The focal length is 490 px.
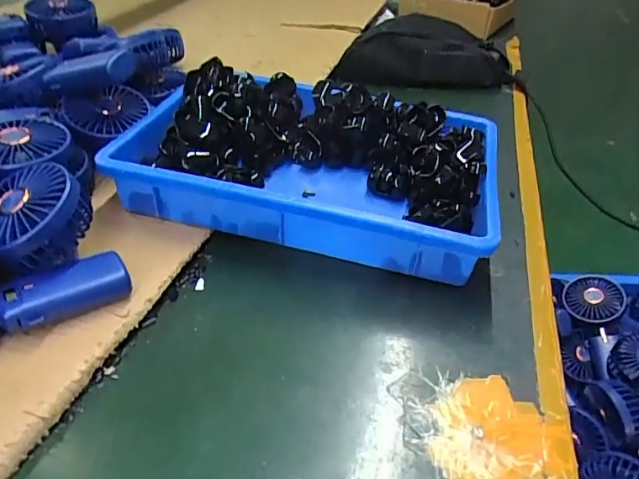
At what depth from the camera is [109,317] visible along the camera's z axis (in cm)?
38.7

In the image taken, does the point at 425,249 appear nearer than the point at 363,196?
Yes

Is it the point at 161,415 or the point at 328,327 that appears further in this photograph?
the point at 328,327

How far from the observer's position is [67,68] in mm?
497

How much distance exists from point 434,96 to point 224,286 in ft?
1.672

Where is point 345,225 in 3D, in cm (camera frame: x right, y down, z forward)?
(2.2, -1.2, 41.5)

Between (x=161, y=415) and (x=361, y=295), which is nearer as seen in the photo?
(x=161, y=415)

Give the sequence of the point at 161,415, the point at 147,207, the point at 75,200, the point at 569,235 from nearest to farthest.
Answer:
the point at 161,415 → the point at 75,200 → the point at 147,207 → the point at 569,235

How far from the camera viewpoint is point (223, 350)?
1.280 feet

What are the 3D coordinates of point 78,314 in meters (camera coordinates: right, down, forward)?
(-0.190, 0.059, 0.385)

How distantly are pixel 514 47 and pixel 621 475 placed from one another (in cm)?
74.9

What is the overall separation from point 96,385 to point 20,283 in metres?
0.097

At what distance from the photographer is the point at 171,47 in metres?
0.729

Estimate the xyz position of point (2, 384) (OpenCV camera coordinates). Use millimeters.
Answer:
(-220, 101, 339)

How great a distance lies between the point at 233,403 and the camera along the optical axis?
1.166ft

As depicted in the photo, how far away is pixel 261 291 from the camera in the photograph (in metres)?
0.440

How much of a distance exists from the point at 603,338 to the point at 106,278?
0.701 m

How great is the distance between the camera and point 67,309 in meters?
0.374

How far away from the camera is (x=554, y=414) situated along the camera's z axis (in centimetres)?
34.4

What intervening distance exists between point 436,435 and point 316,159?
0.329 metres

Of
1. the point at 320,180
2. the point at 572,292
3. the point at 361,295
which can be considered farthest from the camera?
the point at 572,292

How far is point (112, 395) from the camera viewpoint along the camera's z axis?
14.02 inches

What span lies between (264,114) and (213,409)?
337 mm
